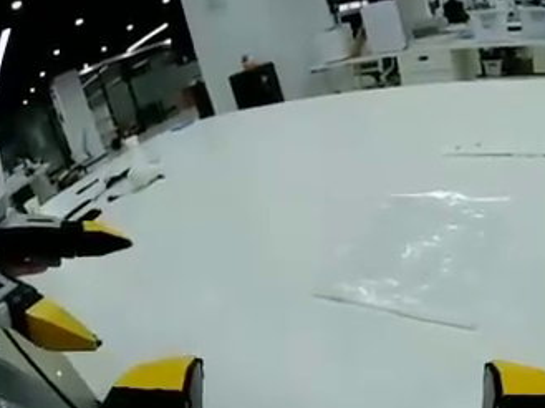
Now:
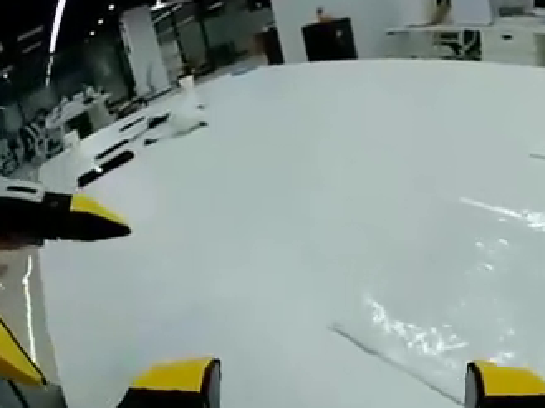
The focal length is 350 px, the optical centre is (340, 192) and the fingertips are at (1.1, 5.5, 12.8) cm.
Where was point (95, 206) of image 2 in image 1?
[104, 227]
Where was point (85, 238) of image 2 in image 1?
[98, 253]
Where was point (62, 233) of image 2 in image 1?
[78, 250]
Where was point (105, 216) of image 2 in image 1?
[113, 233]
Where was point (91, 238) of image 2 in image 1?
[103, 252]
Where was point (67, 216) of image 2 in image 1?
[82, 236]
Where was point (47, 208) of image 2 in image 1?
[64, 232]
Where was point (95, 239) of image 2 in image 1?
[106, 253]
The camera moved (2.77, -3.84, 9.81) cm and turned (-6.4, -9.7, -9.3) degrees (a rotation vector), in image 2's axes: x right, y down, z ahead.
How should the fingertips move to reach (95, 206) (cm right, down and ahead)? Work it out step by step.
Match in image 1: (104, 227)
Lens distortion: too large to triangulate
Depth ≈ 20.6 cm
Right of the camera ≈ -17.5 cm
Down from the camera ≈ 1.0 cm
Offset = (right, down, depth) − fingertips = (-17.5, 1.0, 20.6) − (1.1, 5.5, 12.8) = (-18.6, -4.5, 7.8) cm
Between the fingers? no
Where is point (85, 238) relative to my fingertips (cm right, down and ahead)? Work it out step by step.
Match in image 1: (98, 253)
Lens distortion: too large to triangulate
Depth ≈ 19.8 cm
Right of the camera ≈ -18.0 cm
Down from the camera ≈ 3.2 cm
Offset = (right, down, depth) − fingertips = (-18.0, 3.2, 19.8) − (1.1, 5.5, 12.8) = (-19.1, -2.3, 7.0) cm
Between the fingers? no
